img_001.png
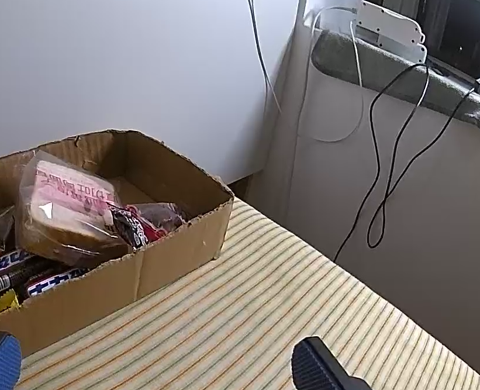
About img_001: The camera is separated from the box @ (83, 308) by 21 centimeters.
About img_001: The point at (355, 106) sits 60 centimeters from the camera.
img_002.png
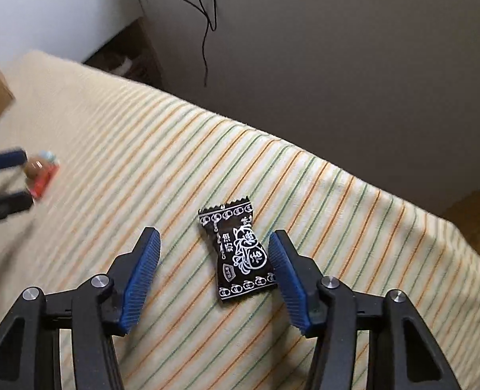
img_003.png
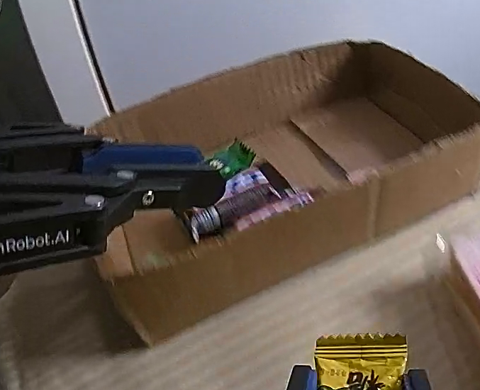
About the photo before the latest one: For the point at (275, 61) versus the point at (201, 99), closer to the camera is the point at (275, 61).
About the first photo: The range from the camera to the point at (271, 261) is 34 centimeters.
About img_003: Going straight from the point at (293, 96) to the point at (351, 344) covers 29 centimeters.
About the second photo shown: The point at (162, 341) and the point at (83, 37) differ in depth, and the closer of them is the point at (162, 341).
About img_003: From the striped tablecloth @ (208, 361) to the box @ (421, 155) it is 16 centimeters.
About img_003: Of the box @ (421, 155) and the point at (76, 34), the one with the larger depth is the point at (76, 34).
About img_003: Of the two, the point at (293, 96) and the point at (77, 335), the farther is the point at (293, 96).
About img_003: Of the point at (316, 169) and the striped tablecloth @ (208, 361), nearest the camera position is the striped tablecloth @ (208, 361).
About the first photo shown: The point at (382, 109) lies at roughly 57 centimeters from the camera.
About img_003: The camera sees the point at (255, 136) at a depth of 37 centimeters.
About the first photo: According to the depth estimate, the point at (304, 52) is 63 centimeters from the camera.
